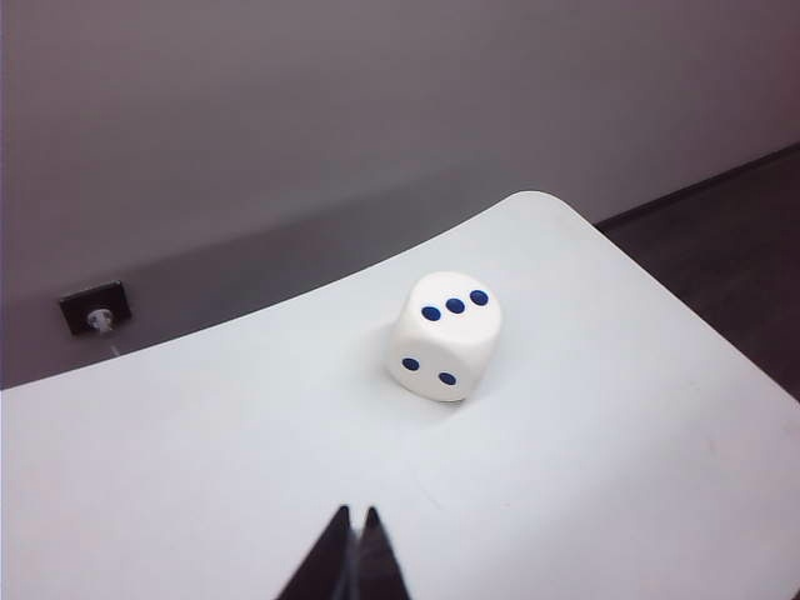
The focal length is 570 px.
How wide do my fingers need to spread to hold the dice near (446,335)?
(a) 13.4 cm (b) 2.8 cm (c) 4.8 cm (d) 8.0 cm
d

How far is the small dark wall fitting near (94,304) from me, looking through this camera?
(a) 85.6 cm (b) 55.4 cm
a

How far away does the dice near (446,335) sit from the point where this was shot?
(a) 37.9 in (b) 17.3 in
b

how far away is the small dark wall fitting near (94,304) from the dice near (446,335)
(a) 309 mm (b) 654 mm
b

